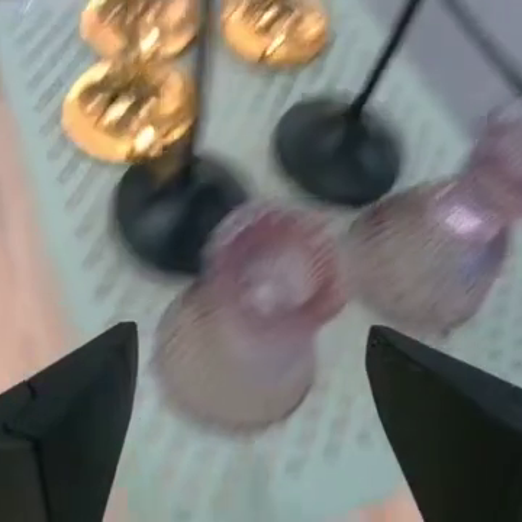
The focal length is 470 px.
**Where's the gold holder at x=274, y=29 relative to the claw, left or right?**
right

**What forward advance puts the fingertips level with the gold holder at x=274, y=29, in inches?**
8 in

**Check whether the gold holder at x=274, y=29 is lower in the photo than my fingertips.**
no

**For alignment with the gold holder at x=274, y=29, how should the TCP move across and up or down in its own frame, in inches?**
1 in to the right / 3 in up

